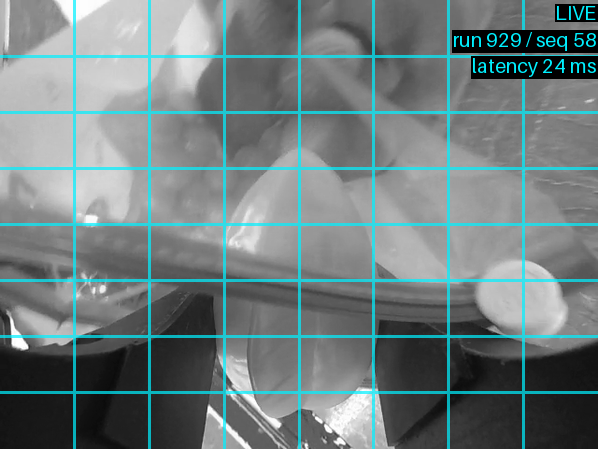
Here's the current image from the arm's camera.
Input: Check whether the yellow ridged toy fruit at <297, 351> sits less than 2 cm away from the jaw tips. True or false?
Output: false
